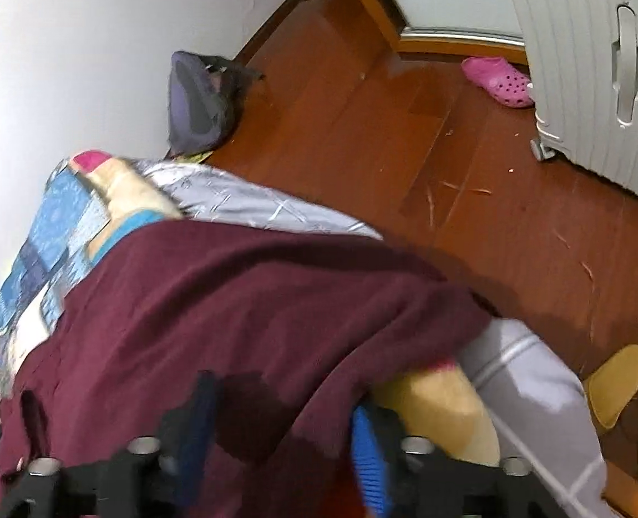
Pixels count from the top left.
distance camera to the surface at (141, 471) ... 5.7 centimeters
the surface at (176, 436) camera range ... 7.0 centimeters
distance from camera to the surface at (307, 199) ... 94.7 centimeters
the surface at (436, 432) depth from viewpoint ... 10.1 centimeters
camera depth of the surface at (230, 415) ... 11.0 centimeters
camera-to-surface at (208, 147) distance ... 134.5 centimeters
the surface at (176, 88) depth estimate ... 119.3 centimeters
